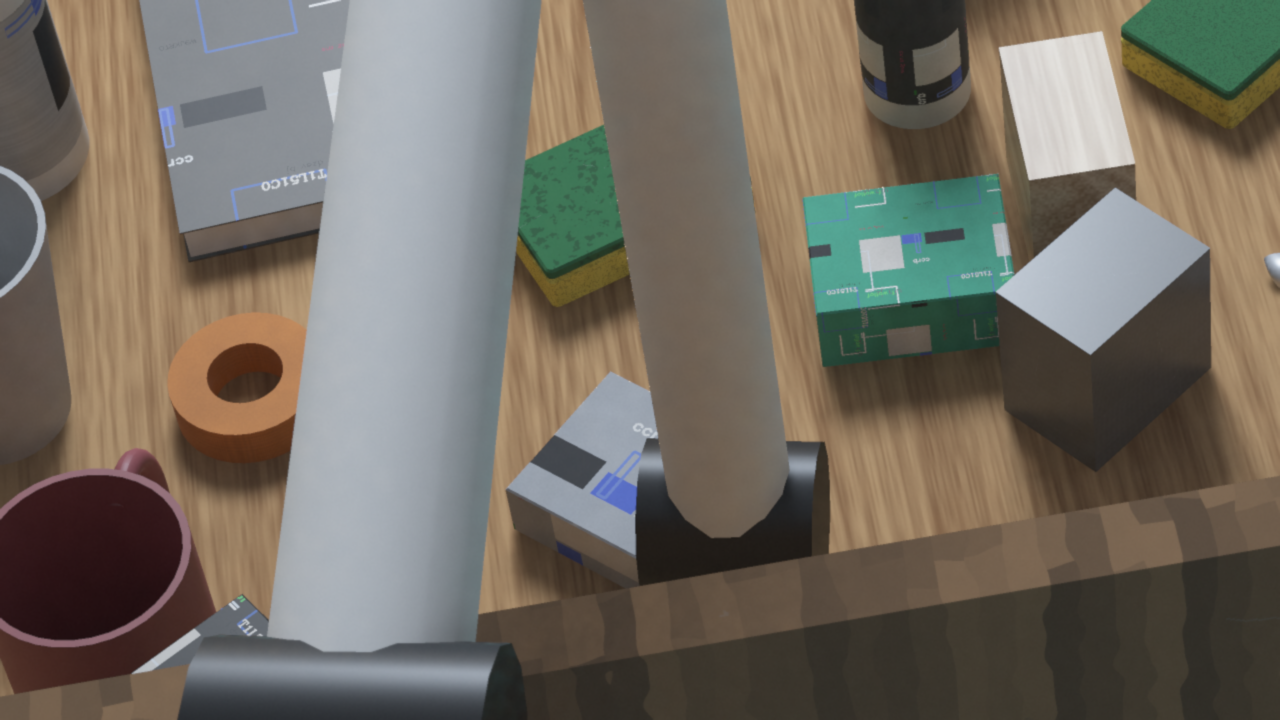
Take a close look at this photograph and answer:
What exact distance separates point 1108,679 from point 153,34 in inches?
37.09

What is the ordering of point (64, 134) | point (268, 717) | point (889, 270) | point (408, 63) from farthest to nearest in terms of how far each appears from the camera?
point (64, 134) > point (889, 270) > point (408, 63) > point (268, 717)

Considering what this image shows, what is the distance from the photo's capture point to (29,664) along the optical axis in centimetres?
156.7

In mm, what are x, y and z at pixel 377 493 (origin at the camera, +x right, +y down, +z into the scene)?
(-56, 28, 903)

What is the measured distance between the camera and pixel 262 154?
5.984 feet

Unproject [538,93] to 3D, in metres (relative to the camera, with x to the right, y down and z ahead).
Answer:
(-0.044, -0.117, 1.855)

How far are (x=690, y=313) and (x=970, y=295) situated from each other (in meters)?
0.317

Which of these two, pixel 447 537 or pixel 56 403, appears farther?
pixel 56 403

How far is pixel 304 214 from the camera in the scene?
5.938ft

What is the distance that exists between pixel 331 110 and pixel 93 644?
0.362 meters

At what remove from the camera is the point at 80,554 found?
163.5 cm

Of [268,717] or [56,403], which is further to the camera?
[56,403]

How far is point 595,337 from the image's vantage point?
1764 millimetres

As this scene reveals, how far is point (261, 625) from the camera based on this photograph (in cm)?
145.4

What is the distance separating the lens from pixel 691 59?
132.5 centimetres

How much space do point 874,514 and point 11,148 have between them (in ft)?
1.359

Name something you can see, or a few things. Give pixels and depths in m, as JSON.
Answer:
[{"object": "block", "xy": [1105, 329], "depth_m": 1.640}, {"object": "box", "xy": [907, 268], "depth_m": 1.723}]

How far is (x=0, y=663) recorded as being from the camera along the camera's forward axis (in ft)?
5.547
